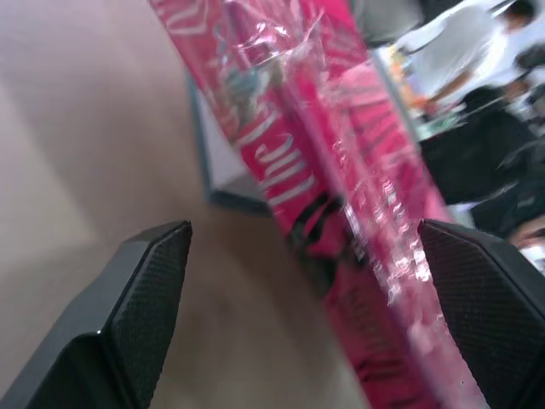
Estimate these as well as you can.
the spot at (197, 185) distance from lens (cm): 12.8
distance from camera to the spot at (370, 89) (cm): 16.8
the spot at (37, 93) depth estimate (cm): 9.5
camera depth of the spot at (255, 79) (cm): 8.7
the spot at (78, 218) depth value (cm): 8.8
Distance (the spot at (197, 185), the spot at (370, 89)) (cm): 10.1
